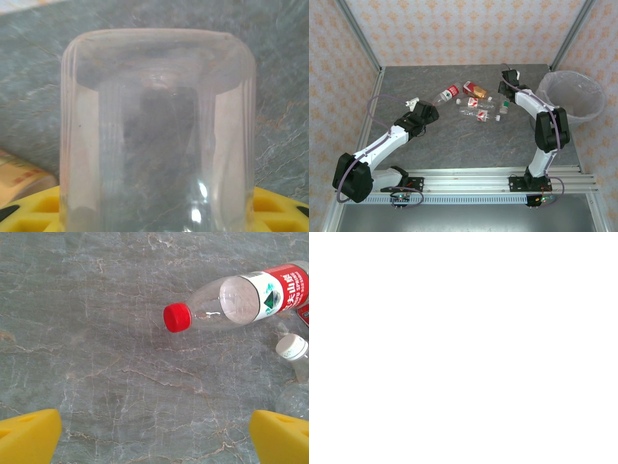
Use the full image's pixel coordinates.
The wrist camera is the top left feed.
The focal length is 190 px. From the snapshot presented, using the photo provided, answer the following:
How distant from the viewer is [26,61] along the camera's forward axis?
260mm

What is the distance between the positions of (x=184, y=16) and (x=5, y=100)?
268mm

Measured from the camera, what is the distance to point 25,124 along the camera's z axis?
0.230m

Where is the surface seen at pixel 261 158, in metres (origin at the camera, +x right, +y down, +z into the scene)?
(0.116, 0.048, 0.206)

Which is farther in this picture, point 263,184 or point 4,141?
point 4,141

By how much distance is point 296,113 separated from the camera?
221 mm

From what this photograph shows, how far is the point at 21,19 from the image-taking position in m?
0.284

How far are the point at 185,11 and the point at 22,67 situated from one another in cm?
24.5

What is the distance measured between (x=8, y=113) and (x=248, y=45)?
1.065 feet

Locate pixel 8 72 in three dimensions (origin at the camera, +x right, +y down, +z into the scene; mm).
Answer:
(-202, -57, 255)

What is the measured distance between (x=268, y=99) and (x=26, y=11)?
0.370 meters

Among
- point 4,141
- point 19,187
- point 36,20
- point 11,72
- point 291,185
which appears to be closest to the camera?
point 19,187

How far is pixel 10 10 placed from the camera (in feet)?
0.953

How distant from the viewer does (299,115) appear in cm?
22.0

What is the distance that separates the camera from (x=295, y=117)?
0.720 feet

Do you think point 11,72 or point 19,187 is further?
point 11,72

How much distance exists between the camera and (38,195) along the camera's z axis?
0.069m
